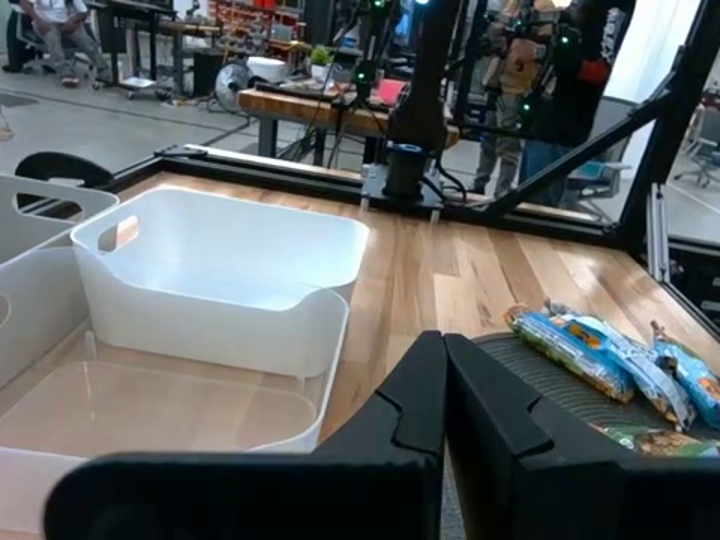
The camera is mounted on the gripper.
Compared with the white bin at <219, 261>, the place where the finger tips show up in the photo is lower.
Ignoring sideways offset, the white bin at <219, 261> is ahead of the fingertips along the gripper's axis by 33cm.
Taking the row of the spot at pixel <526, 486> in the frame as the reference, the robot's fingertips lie above it.
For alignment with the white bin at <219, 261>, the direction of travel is left.
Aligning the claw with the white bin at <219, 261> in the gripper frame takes 19cm to the left and 9cm down.
